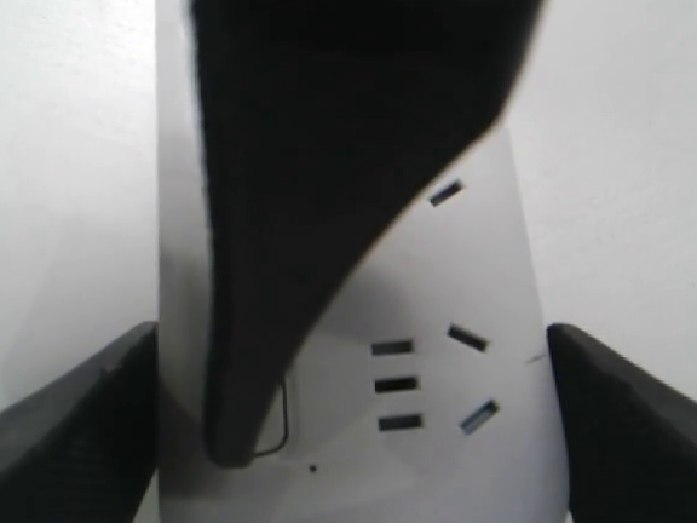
- relative depth point x=81, y=41 wrt point x=422, y=315: 0.04 m
- point x=483, y=220 camera depth: 0.12 m
- point x=637, y=459/point x=683, y=101 closer to camera: point x=637, y=459
- range to point x=312, y=493: 0.10 m
